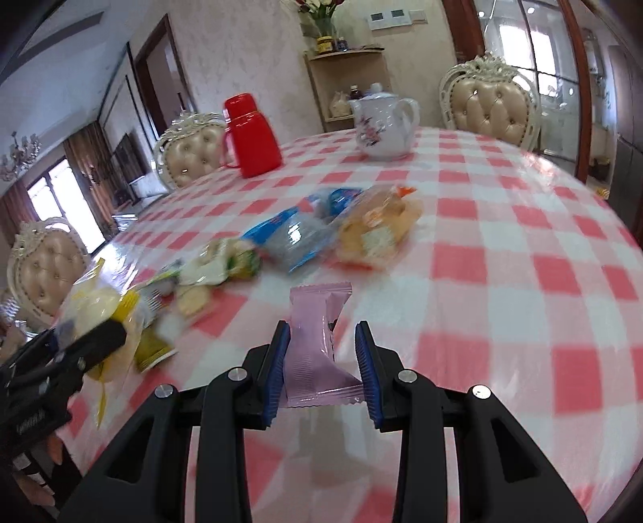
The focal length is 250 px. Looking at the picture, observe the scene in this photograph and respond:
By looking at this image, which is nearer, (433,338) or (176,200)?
(433,338)

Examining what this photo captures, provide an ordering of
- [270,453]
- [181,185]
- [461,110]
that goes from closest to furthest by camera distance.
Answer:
1. [270,453]
2. [461,110]
3. [181,185]

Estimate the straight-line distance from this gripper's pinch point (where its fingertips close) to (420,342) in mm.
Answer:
78

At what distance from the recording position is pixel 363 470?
10.3 cm

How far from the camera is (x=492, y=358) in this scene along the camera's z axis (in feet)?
0.434

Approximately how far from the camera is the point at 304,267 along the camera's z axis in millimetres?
259

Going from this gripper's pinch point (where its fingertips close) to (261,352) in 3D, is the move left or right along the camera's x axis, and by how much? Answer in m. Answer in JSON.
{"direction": "left", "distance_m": 0.026}

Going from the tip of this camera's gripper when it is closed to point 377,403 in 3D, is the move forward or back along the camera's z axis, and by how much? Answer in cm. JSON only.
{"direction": "back", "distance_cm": 6.1}

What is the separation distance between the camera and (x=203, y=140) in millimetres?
1144

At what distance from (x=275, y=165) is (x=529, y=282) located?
621 millimetres

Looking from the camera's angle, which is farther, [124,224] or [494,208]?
[124,224]

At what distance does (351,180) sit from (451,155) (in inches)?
9.57

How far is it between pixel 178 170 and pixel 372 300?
4.389 ft

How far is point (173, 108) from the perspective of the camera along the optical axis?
195.5 cm

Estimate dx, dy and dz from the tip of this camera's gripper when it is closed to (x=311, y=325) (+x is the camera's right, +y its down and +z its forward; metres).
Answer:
(-0.006, -0.008, -0.011)

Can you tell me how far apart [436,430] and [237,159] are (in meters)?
0.683

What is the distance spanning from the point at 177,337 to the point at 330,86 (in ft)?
4.443

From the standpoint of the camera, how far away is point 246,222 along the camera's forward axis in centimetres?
39.0

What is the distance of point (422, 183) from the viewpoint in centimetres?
35.8

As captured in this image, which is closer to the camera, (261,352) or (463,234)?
(261,352)

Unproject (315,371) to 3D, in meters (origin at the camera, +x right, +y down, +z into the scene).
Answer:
(-0.003, 0.044, 0.098)

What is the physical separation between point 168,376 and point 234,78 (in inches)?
63.07

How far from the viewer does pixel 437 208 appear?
291 mm

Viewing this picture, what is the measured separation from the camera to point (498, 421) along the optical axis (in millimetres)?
47

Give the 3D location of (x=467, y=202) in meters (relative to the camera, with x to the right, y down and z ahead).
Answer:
(0.197, -0.088, 0.286)

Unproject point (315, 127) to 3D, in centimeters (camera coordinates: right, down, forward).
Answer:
(-3.5, -73.1, 114.9)

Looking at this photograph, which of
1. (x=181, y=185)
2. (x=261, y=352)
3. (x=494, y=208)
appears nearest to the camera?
(x=261, y=352)
